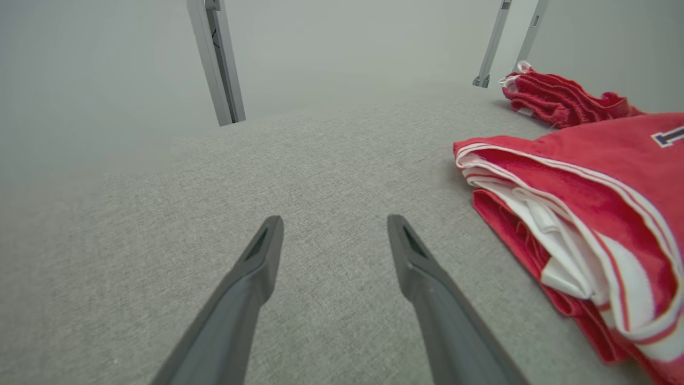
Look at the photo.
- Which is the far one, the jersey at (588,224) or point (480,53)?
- Point (480,53).
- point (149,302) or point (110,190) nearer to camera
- Point (149,302).
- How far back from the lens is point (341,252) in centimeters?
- Roughly 15.9 cm.
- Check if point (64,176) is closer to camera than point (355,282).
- No.
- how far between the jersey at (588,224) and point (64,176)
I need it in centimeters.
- Roughly 40.0 cm.
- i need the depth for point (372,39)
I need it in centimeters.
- Roughly 68.4 cm.
